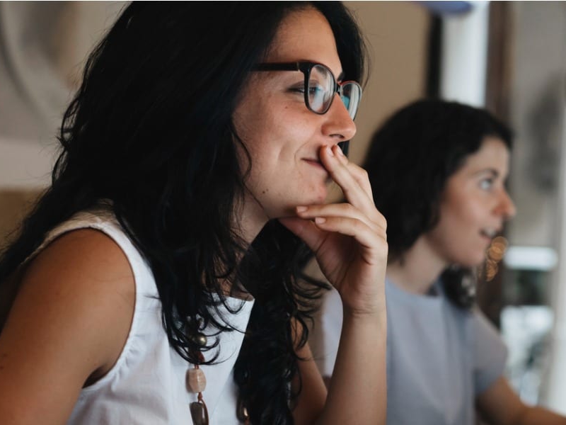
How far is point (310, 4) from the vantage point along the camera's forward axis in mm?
1238

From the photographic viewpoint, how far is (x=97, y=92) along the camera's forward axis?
3.85ft

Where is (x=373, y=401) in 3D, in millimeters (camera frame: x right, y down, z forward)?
(161, 334, 1326)

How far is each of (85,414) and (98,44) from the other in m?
0.61

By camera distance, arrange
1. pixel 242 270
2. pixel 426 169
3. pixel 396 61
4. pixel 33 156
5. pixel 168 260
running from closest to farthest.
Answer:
pixel 168 260, pixel 242 270, pixel 426 169, pixel 33 156, pixel 396 61

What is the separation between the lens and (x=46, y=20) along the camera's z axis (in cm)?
250

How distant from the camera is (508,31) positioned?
4054mm

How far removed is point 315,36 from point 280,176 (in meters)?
0.24

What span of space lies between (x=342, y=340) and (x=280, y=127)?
0.41 meters

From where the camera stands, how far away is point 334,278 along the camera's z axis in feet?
4.38

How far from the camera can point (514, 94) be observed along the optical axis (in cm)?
416

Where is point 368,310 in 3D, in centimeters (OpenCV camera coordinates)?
(15, 17, 130)

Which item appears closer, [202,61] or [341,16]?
[202,61]

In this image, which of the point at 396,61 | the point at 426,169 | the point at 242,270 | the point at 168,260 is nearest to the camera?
the point at 168,260

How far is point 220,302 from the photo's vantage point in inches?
45.5

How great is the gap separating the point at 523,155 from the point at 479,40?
0.71 meters

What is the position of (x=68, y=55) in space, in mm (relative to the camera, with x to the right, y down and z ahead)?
(-728, -531, 2568)

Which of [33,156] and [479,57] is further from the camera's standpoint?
[479,57]

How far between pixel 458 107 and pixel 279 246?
3.19 feet

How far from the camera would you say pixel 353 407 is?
1.31 m

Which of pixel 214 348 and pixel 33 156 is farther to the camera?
pixel 33 156

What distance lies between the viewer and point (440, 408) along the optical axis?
1899 mm

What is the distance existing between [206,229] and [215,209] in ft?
0.11
